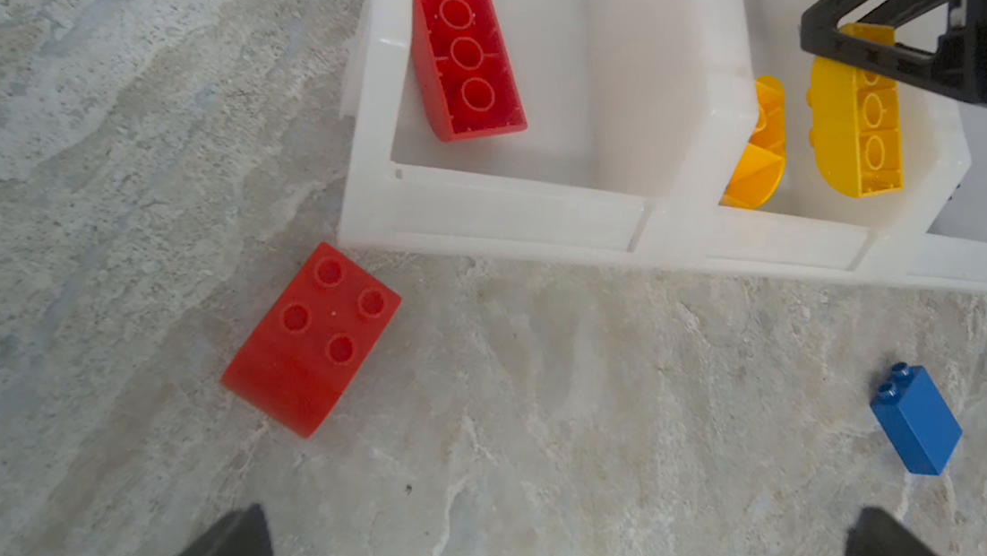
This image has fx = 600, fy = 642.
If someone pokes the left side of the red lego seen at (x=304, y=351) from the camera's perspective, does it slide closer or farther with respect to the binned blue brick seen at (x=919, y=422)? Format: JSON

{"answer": "closer"}

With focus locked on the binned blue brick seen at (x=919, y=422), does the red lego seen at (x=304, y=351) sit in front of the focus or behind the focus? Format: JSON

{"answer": "in front of the focus"}

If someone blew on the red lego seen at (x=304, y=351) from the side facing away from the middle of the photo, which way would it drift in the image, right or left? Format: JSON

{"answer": "right"}

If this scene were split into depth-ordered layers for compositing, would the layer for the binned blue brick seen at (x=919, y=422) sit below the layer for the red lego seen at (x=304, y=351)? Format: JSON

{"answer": "yes"}

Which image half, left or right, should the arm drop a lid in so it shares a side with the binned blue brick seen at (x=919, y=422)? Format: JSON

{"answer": "right"}

